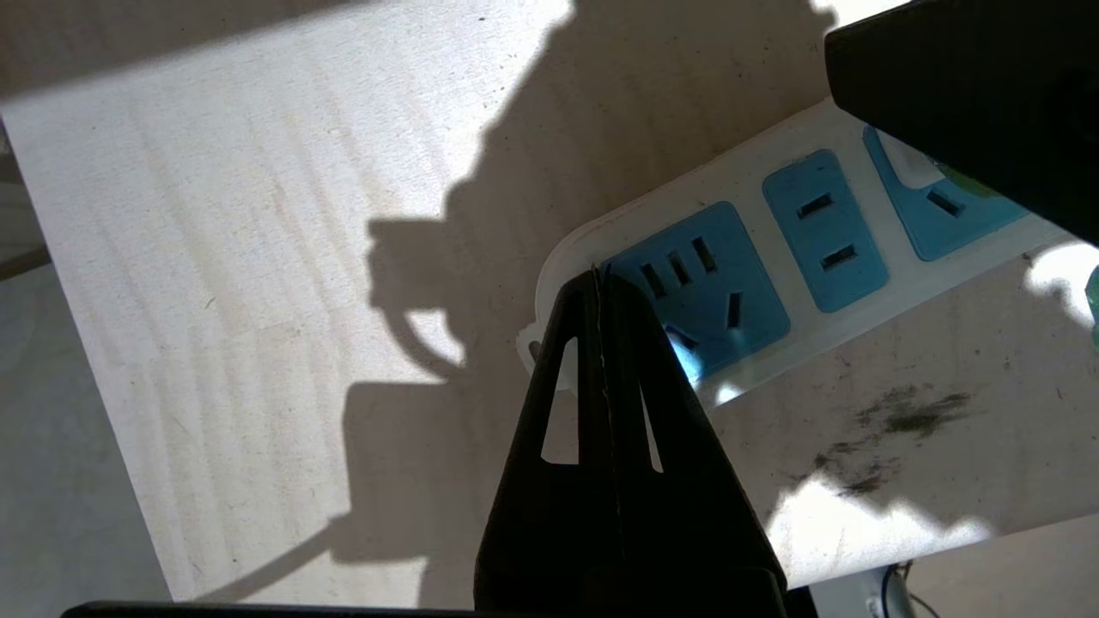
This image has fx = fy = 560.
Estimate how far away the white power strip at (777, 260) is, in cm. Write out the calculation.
Real size ≈ 5.3 cm
Endpoints: (725, 153), (821, 352)
Apparent size = sqrt((821 - 725)^2 + (352 - 153)^2) = 221 px
Depth = focal length * real size / apparent size = 560 * 5.3 / 221 = 13.4 cm
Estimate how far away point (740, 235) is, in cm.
13.4
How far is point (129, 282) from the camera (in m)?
0.16
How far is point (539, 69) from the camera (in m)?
0.14
